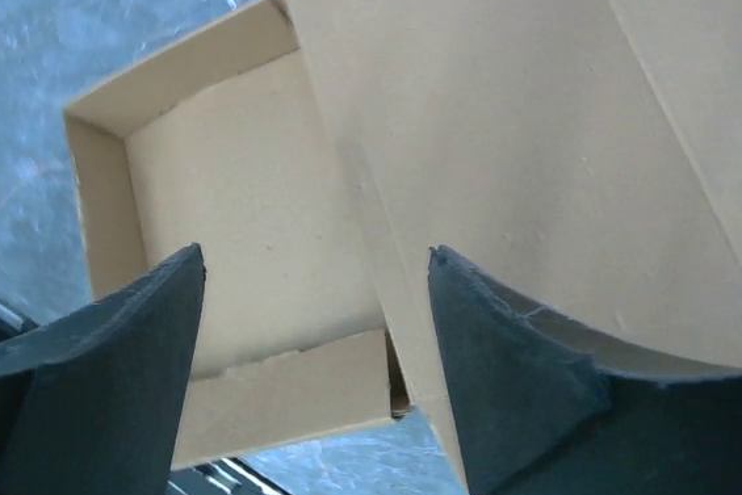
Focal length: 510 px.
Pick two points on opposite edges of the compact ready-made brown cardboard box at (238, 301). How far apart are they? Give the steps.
Physical size ≈ 26.1 cm
Edges: (160, 52), (283, 441)
Size in pixels = √((283 − 160)² + (441 − 52)²) = 408 px
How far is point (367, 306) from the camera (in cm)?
33.3
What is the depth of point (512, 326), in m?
0.088
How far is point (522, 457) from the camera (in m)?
0.082
